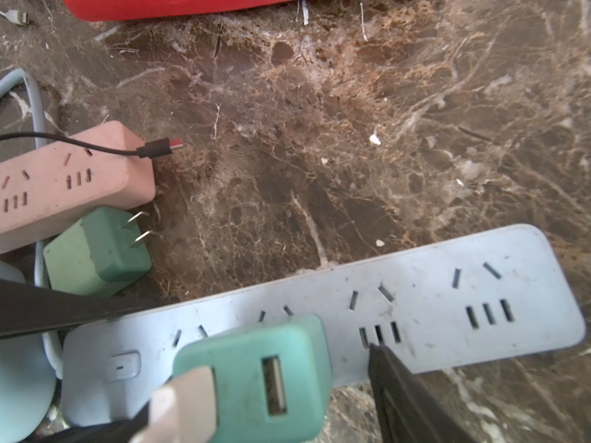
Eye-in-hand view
Question: Straight-line distance, gripper fingertips to the pale power strip located at x=11, y=205 in inches?
Answer: Right now, the pale power strip located at x=11, y=205 is 7.2 inches from the gripper tips.

